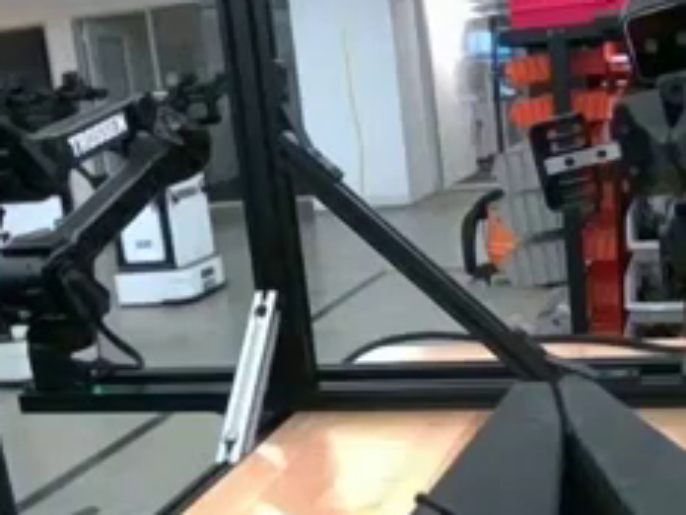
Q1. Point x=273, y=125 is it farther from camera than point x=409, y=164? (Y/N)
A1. N.

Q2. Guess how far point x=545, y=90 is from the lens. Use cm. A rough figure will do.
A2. 278 centimeters.

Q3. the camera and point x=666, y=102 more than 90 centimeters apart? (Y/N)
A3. N.

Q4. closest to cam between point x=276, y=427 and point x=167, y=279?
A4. Point x=276, y=427.

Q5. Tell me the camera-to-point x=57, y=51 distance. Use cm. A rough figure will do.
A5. 536 centimeters.

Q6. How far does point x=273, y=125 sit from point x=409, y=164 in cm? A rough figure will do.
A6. 451 centimeters.

